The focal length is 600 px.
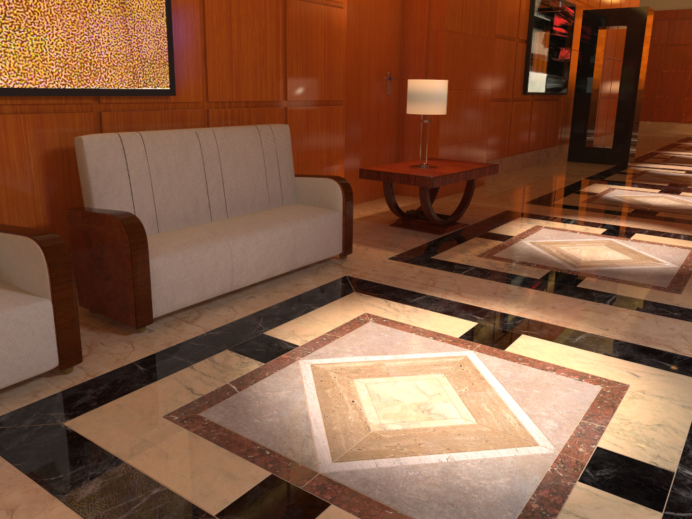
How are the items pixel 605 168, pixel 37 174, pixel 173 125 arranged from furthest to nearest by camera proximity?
pixel 605 168
pixel 173 125
pixel 37 174

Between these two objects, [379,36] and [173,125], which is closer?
[173,125]

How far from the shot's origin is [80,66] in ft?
10.6

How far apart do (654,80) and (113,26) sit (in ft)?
66.6

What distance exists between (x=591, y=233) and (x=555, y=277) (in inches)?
58.1

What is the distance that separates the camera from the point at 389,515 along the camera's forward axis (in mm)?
1732

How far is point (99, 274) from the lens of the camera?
300 centimetres

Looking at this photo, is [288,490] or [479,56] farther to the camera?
[479,56]

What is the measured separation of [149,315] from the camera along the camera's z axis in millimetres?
2945

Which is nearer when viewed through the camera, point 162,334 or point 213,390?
point 213,390

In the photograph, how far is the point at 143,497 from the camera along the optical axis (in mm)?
1788

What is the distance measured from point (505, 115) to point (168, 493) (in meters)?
7.46

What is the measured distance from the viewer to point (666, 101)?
769 inches

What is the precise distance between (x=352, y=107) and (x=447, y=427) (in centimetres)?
432

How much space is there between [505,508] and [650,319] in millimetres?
1927

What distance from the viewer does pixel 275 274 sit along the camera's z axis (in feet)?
12.1

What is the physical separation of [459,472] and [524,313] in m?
1.56

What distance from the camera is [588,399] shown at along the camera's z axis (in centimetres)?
240

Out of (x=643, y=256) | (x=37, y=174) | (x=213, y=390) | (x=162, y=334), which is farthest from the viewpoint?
(x=643, y=256)

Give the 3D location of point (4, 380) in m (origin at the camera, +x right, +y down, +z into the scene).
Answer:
(-1.31, 0.56, 2.29)

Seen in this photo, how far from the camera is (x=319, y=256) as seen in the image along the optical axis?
4.00m

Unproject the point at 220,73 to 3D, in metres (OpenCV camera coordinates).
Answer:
(-0.85, -1.10, 4.08)

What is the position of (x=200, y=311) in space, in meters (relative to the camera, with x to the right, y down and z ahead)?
(-0.79, 0.42, 3.26)
